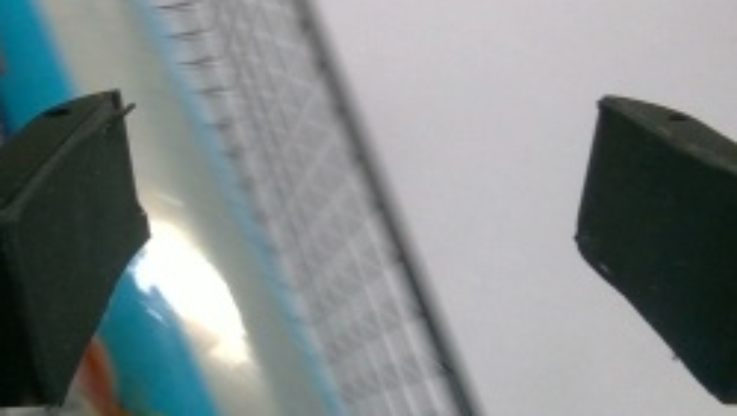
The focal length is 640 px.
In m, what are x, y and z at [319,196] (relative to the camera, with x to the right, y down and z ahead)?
(-0.018, -0.004, 0.230)

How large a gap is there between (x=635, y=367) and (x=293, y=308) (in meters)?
0.135

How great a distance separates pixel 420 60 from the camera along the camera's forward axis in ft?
0.892

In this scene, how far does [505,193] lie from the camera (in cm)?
26.1

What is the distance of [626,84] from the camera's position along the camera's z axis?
0.312 metres

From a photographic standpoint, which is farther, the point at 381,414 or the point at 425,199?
the point at 425,199

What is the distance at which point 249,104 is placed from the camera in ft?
0.765

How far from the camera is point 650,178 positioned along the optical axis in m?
0.096

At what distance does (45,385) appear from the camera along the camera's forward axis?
0.248 ft

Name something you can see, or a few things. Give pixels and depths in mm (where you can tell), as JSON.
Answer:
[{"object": "basket wall", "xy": [334, 225], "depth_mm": 228}, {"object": "roll", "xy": [187, 328]}]

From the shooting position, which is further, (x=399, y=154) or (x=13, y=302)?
(x=399, y=154)

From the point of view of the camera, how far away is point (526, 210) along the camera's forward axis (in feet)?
0.858

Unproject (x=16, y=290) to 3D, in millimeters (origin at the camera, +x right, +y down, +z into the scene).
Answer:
(-40, 9, 71)

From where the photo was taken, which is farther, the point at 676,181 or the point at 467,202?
the point at 467,202

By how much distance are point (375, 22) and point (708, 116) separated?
0.175 m

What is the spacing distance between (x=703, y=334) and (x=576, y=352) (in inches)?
6.50

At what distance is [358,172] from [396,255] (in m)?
0.034

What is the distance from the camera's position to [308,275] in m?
0.217
